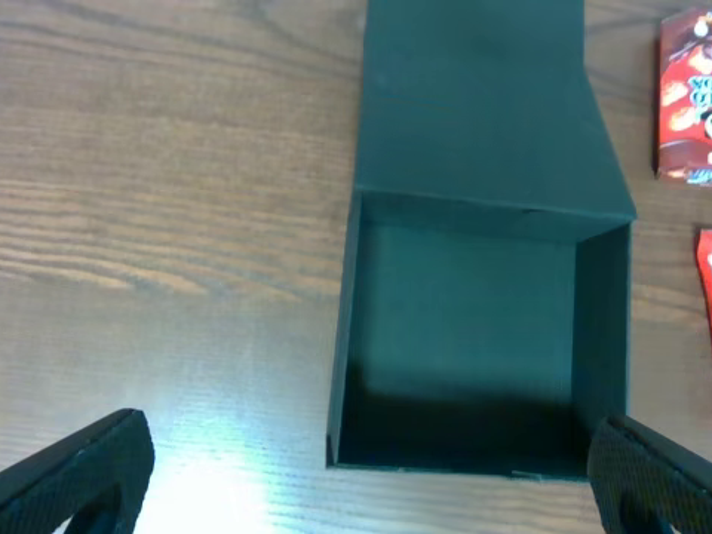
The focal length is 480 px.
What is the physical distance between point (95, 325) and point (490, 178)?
1.050ft

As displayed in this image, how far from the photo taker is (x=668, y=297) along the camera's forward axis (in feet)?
1.341

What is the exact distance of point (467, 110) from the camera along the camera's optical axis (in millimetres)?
379

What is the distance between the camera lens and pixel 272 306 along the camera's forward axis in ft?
1.277

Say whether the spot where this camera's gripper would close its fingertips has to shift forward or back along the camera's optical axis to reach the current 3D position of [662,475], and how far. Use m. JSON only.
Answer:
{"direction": "back", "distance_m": 0.024}

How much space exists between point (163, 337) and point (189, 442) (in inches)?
3.29

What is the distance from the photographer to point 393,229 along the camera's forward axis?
40.3 centimetres

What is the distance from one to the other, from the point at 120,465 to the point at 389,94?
1.138ft

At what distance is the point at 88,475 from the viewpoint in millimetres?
77

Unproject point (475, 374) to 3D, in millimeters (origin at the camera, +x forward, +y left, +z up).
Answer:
(391, -97, -88)

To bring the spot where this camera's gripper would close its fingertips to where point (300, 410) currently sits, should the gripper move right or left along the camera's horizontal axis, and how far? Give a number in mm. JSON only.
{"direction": "left", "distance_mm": 45}

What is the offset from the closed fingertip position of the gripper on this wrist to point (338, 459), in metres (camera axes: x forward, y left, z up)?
(0.238, 0.013, -0.099)

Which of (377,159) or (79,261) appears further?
(79,261)

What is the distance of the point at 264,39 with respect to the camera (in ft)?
1.375

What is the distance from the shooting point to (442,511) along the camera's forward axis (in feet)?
1.232

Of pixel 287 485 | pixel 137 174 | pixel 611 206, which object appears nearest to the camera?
pixel 611 206

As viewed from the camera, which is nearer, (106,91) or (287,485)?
(287,485)

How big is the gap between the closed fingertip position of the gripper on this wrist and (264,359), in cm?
30.0

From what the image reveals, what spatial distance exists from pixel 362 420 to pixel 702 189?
36.4 cm

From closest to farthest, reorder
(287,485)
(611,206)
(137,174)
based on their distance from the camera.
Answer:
(611,206)
(287,485)
(137,174)

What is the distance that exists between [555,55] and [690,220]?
0.191m

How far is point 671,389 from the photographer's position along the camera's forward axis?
398 mm

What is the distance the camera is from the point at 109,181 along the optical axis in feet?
1.295

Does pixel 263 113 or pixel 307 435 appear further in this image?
pixel 263 113

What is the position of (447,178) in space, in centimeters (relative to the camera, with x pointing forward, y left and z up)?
(33.5, -6.4, 6.2)

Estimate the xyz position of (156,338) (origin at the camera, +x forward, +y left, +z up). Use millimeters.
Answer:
(381, 156, -56)
